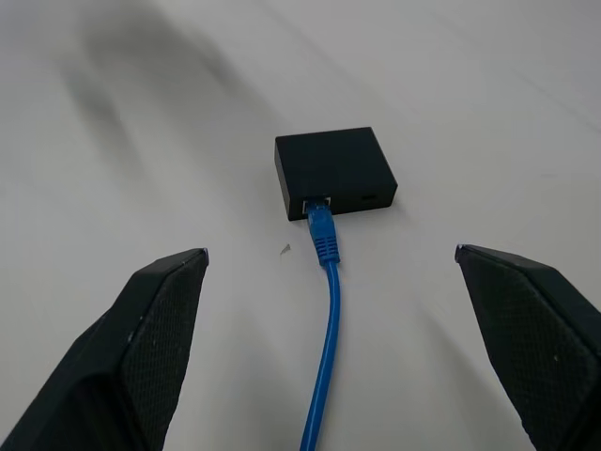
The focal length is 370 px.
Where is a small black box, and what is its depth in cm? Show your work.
Pixel: (339, 166)
Opposite edges: (279, 179), (387, 164)
Span in pixels = sqrt((387 - 279)^2 + (179 - 164)^2) = 109 px
Physical span ≈ 5.7 cm
Depth = focal length * physical span / span in pixels = 370 * 5.7 / 109 = 19.3 cm
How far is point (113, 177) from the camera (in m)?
0.200
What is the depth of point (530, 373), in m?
0.070
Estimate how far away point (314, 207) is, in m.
0.184
